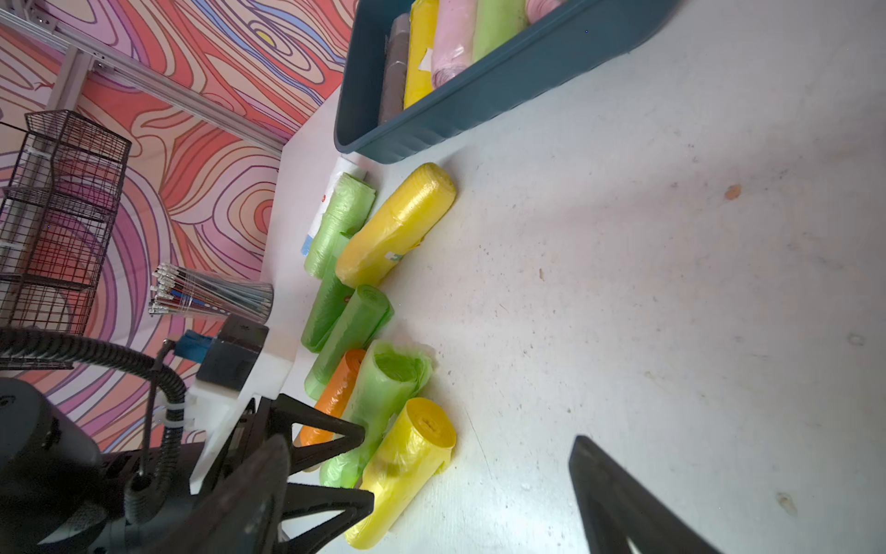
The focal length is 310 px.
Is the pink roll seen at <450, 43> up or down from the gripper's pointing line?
Up
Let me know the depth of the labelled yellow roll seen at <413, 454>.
24.4 centimetres
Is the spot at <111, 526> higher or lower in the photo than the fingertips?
Lower
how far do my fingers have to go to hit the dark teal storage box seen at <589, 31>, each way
Right: 9.6 centimetres, up: 12.8 centimetres and forward: 16.9 centimetres
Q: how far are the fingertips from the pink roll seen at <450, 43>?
31.4 centimetres
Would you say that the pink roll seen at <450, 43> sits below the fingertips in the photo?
No
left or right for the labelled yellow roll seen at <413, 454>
Left
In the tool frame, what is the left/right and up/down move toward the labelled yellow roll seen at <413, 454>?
Left: 1.3 centimetres and down: 13.8 centimetres
